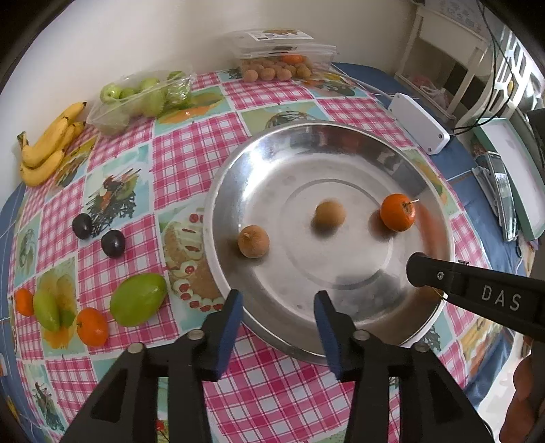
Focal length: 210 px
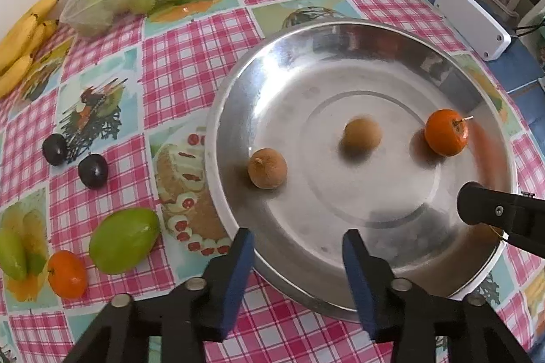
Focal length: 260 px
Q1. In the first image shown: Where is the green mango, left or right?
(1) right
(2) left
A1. (2)

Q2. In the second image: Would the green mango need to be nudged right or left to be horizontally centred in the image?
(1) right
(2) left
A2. (1)

